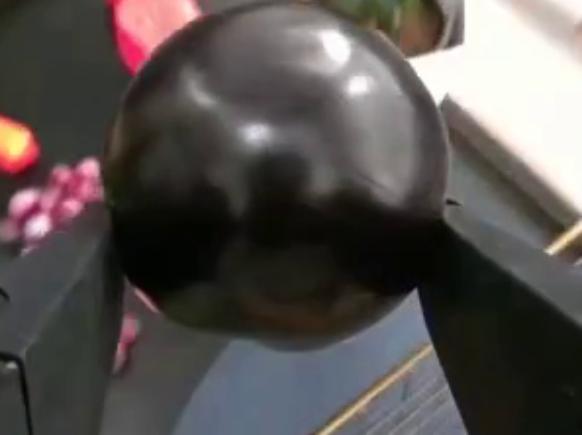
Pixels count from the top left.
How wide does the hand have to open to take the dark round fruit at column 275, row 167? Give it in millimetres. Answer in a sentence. Width-wise, the dark round fruit at column 275, row 167 comes in at 50mm.
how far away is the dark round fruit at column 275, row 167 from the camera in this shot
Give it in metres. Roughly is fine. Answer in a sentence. The range from the camera to the dark round fruit at column 275, row 167 is 0.09m.
